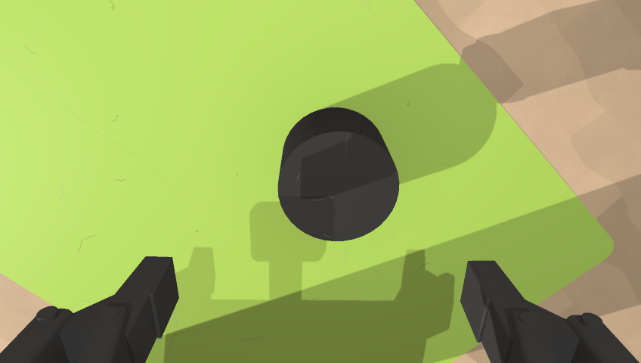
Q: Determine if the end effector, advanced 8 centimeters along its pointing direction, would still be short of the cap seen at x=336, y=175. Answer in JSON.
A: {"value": false}
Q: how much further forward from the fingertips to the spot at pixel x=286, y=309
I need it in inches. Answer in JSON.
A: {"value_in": 2.6}
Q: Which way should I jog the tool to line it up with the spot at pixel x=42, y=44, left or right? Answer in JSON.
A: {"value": "left"}
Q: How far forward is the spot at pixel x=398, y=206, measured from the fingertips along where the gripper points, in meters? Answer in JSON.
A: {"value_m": 0.068}
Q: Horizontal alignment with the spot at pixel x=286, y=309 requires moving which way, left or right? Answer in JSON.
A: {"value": "left"}
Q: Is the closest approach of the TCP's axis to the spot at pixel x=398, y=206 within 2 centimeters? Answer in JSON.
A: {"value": false}
